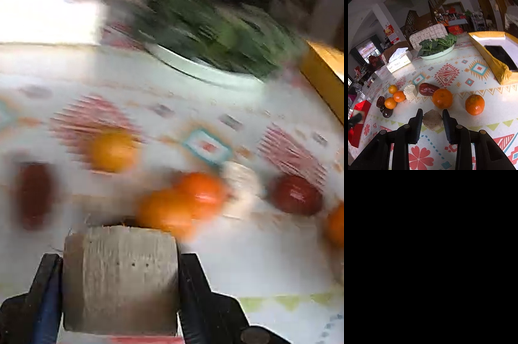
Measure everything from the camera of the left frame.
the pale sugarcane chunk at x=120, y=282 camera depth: 103 millimeters
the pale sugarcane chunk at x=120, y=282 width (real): 34 millimeters
